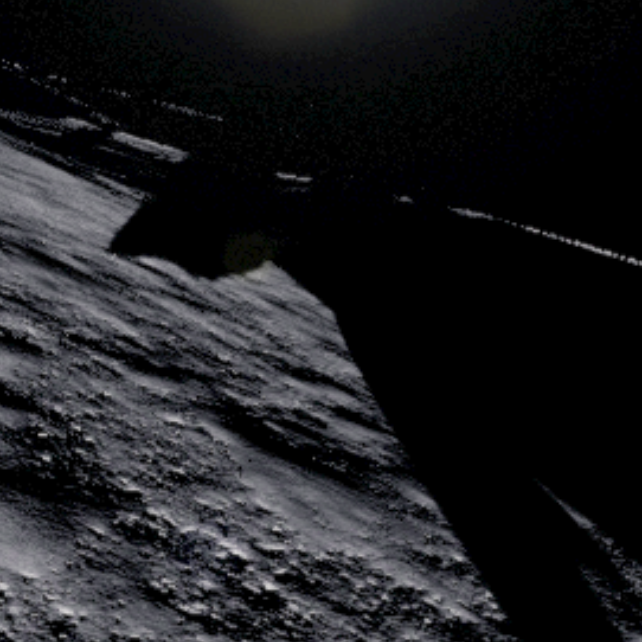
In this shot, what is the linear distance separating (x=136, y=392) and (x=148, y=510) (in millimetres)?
1850

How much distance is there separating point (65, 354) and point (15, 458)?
2.03m

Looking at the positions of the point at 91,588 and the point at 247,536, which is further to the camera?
the point at 247,536

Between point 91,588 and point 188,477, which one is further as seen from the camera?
point 188,477

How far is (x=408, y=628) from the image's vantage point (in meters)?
4.40

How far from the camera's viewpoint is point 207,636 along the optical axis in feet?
11.4

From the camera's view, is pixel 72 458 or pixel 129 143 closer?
pixel 72 458

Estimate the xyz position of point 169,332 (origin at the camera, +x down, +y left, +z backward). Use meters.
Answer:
(0.14, 1.66, -8.04)

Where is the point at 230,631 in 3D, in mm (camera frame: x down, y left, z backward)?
(1534, 450, -3593)

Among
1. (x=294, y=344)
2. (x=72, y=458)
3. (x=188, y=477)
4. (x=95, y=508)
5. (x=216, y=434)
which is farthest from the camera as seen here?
(x=294, y=344)

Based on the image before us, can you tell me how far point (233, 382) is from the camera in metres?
7.37

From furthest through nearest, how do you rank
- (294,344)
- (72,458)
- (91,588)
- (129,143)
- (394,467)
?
(129,143)
(294,344)
(394,467)
(72,458)
(91,588)

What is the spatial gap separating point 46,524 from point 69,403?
1642 mm

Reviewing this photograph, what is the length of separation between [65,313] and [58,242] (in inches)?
117

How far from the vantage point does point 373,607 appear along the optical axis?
14.6 feet

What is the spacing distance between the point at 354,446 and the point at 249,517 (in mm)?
2439

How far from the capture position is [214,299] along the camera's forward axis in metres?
10.5

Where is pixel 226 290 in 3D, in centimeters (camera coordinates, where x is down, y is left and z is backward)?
(-43, 147, -1138)

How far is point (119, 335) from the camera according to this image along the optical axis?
7.23 meters

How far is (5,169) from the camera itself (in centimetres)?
1354

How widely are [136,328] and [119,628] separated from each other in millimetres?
4748

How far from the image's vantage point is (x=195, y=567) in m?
3.98

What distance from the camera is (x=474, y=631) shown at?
4.75 meters
